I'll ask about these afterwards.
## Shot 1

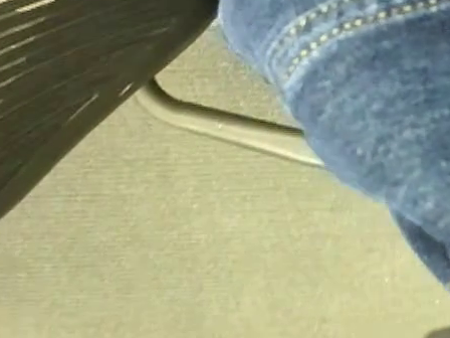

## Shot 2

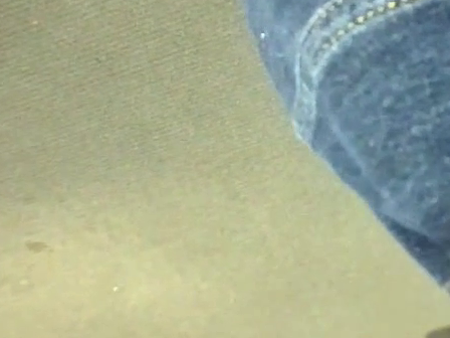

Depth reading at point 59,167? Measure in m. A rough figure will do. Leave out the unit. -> 2.0
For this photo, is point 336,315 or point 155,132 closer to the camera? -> point 155,132
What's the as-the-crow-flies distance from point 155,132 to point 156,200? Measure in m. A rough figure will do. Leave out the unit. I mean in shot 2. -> 0.2
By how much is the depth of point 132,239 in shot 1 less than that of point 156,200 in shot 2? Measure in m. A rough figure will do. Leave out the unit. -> 0.5
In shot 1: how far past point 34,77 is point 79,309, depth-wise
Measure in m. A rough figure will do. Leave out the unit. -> 1.2
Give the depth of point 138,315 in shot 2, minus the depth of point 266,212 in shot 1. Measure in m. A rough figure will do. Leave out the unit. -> 0.9
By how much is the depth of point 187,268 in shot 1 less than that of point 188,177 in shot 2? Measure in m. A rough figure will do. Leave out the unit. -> 0.4
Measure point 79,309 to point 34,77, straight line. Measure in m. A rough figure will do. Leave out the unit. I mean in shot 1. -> 1.3
